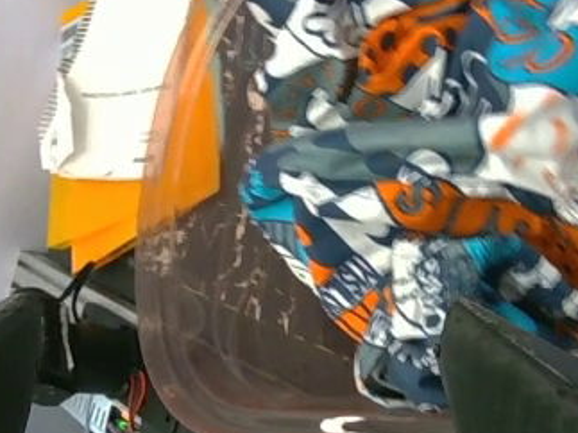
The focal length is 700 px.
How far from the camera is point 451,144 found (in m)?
0.296

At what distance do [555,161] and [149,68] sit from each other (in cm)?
51.6

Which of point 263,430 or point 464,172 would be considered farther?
point 263,430

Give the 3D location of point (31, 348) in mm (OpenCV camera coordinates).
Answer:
(-54, 28, 143)

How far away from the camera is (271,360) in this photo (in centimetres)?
53.4

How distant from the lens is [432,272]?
0.307 metres

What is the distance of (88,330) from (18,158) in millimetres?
351

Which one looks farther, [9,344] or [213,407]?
[213,407]

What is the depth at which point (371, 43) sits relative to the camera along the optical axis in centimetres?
40.8

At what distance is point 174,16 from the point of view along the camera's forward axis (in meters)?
0.723

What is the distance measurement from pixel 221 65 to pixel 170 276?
24.9 centimetres

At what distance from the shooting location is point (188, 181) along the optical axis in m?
0.649

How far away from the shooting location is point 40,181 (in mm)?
893

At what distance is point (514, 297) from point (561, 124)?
78 millimetres

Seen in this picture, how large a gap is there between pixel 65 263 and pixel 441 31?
23.43 inches

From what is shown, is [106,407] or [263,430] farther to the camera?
[106,407]

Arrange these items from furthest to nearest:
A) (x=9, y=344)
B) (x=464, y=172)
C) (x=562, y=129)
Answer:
(x=464, y=172) > (x=562, y=129) > (x=9, y=344)

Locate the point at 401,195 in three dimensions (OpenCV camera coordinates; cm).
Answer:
(5.0, -0.9, 31.9)

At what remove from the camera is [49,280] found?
32.16 inches

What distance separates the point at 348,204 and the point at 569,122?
9.9 centimetres

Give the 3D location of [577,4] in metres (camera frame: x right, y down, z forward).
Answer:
(0.122, -0.090, 0.305)

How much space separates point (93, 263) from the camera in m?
0.724

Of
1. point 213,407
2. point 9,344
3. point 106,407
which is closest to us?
point 9,344
